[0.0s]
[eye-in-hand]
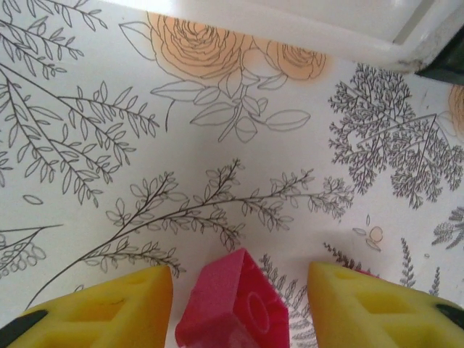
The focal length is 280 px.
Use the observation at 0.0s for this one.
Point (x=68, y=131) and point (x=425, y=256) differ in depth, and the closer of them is point (x=68, y=131).
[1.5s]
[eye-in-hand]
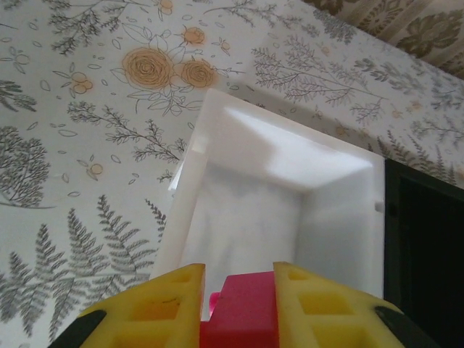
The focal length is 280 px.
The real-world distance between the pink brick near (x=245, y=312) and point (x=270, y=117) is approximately 10.5 centimeters.
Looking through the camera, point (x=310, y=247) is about 20.6 centimeters away.
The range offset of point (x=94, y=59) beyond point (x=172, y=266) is 9.5 centimeters.
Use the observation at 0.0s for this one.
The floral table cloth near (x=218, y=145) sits 10.8 centimeters from the camera.
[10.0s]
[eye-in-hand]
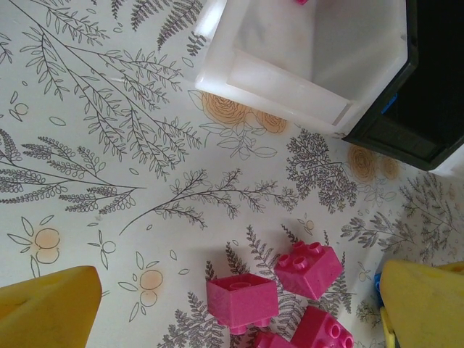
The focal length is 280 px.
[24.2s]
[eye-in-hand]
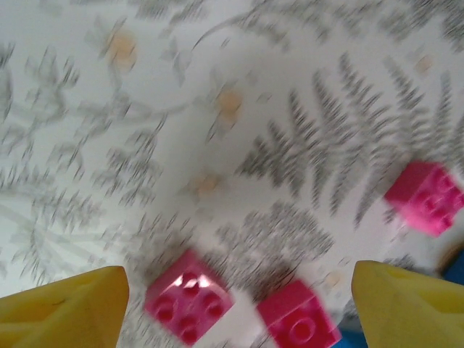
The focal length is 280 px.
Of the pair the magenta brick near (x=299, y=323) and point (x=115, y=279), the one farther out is the magenta brick near (x=299, y=323).
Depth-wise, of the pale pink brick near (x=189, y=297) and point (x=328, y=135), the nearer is the pale pink brick near (x=189, y=297).
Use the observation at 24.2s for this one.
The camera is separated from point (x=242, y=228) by 15.6 centimeters.
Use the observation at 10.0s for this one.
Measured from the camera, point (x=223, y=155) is 19.6 centimeters away.
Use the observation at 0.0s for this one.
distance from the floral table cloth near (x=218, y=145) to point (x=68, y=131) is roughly 5.1 centimeters
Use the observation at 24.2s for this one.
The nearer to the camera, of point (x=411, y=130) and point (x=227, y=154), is point (x=227, y=154).
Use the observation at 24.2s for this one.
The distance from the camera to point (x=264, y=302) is 15.9 centimeters.
